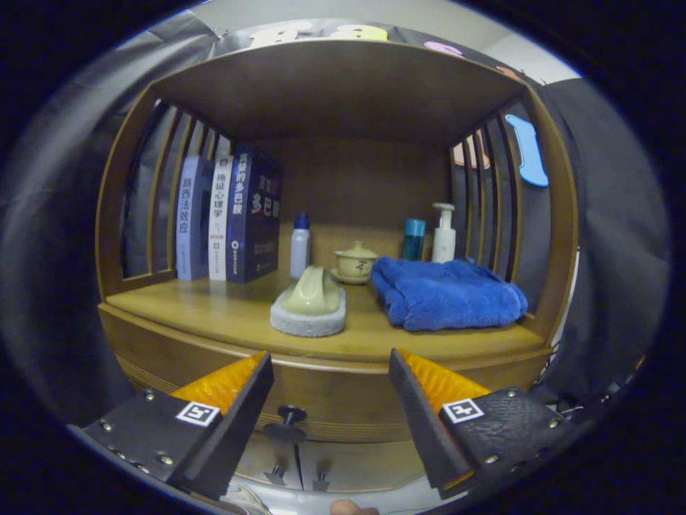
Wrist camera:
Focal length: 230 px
| lens-to-drawer @ x=329, y=400 distance (m) | 0.157 |
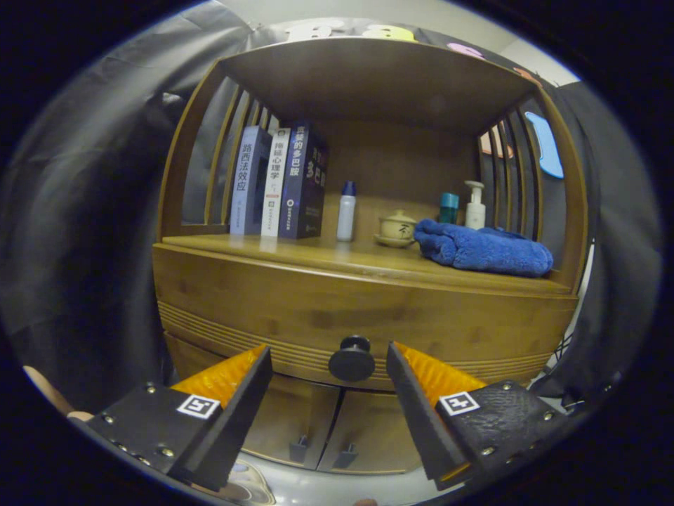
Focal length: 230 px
| lens-to-small white bottle @ x=346, y=211 distance (m) | 0.442 |
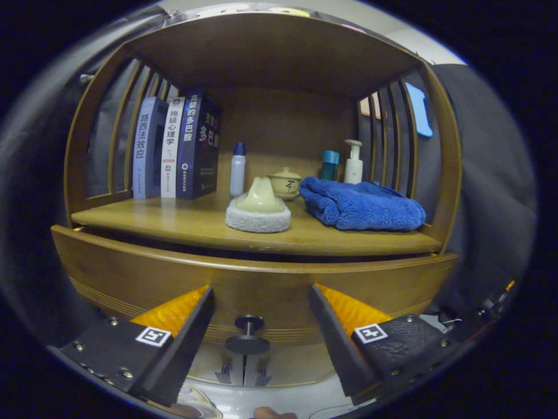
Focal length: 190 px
| lens-to-wooden cabinet @ x=259, y=273 distance (m) | 0.131 |
